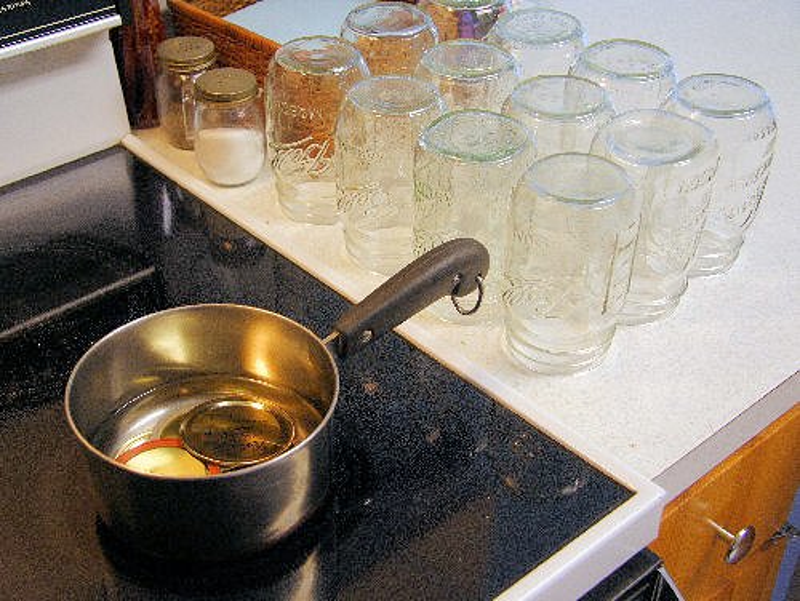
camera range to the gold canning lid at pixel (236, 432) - 980 mm
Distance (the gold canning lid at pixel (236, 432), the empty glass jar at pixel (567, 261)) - 243 mm
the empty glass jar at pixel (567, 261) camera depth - 1053 mm
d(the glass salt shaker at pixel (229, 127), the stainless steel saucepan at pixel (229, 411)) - 304 mm
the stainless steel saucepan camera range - 994 mm
